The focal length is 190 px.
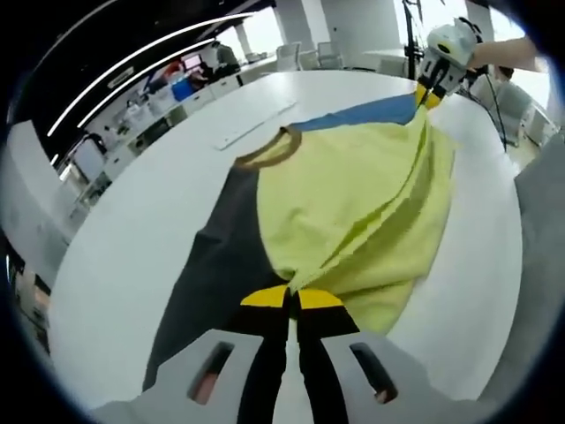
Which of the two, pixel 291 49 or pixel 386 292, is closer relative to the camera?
pixel 386 292

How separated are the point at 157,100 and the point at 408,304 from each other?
252.0 cm

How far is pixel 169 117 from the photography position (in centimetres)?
223.2

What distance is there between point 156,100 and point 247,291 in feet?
7.88

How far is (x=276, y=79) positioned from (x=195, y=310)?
0.99 metres

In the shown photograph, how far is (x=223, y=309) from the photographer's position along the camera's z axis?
0.16m

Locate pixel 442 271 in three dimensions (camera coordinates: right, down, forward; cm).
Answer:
(15.0, 6.2, 13.0)

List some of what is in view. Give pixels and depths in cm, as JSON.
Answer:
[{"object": "white round table", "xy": [132, 221], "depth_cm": 31.2}]

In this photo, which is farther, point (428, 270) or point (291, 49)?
point (291, 49)

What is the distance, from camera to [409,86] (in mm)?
461

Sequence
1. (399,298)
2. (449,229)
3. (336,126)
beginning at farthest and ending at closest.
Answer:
(336,126), (449,229), (399,298)

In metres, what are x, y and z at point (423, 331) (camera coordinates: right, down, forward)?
(0.115, 0.107, 0.104)

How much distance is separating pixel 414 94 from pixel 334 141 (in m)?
0.40

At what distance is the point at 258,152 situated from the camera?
325 millimetres

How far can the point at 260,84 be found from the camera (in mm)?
796

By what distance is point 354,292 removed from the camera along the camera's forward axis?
144 mm

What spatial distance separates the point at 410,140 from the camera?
251 mm

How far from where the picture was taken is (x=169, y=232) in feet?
0.83
